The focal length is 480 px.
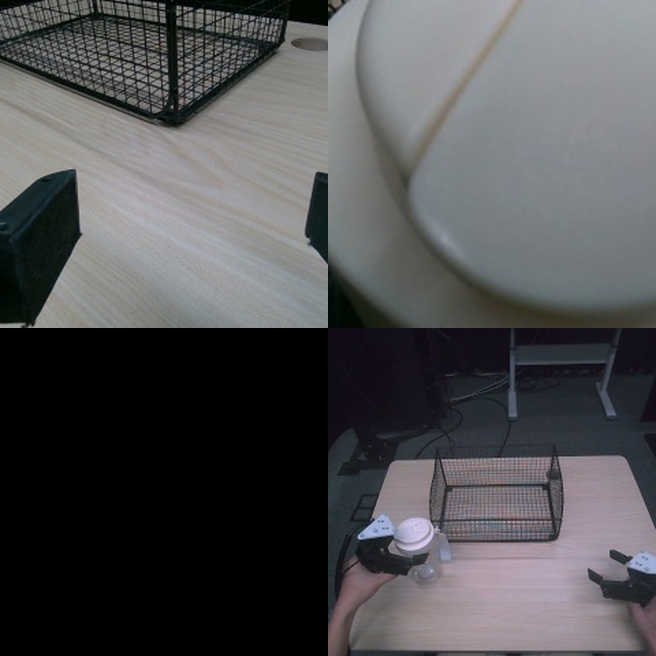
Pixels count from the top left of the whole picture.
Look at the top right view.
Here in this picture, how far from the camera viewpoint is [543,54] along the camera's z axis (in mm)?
58

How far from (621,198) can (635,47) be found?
2.0 cm

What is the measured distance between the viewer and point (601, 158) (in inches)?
1.97

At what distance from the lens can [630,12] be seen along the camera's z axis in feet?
0.194

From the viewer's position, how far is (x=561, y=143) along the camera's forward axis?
0.170 ft

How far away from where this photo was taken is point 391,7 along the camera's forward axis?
0.218 feet

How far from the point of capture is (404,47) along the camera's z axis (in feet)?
0.204

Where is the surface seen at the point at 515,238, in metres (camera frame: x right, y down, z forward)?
(0.002, 0.007, 0.048)

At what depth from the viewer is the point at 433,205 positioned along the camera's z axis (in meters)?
0.051

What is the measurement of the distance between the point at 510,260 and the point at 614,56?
0.089 ft

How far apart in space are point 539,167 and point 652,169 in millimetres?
12

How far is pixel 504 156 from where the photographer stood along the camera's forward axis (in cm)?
5.2

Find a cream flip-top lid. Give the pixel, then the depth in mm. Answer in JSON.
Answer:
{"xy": [648, 131], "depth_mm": 51}

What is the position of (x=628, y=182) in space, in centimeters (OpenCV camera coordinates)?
(1.4, 0.2, 4.8)
